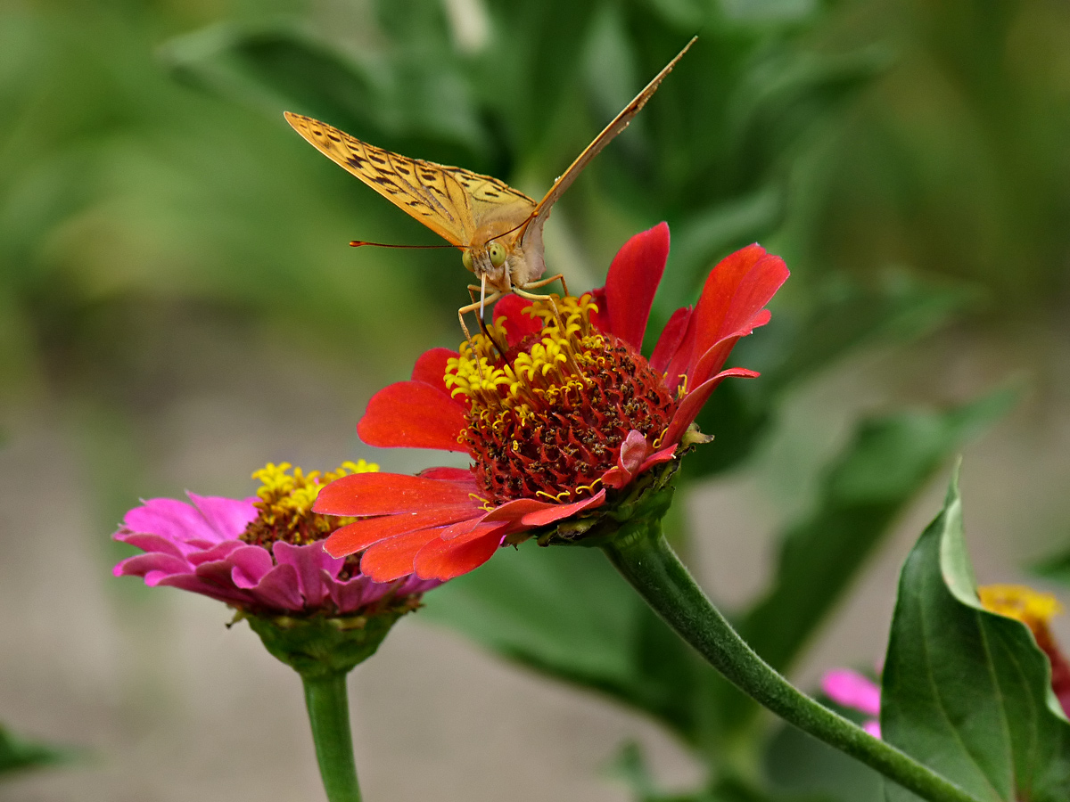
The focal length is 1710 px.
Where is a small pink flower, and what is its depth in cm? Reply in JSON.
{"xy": [257, 549], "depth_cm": 19.0}
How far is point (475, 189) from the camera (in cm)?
21.6
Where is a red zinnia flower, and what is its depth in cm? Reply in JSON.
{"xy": [546, 412], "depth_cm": 21.4}
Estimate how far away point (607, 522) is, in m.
0.195
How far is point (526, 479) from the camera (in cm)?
21.1
